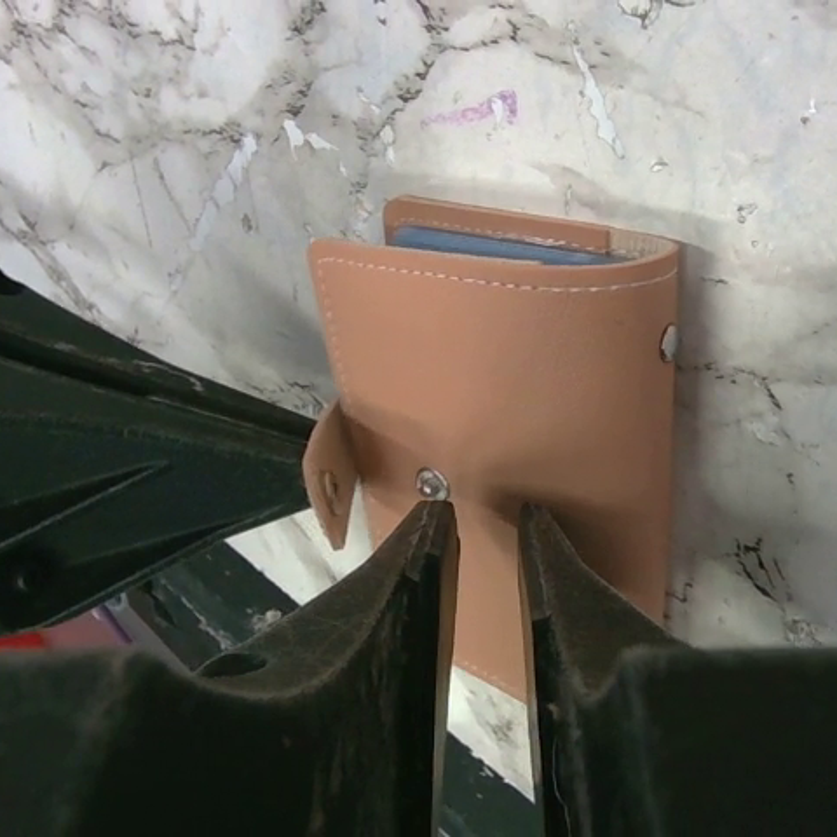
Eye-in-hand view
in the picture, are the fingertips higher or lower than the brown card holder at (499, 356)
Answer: The fingertips are lower in the picture.
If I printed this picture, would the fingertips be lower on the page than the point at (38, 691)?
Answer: No.
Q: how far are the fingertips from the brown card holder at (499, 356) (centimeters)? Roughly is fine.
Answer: It measures 3 cm.
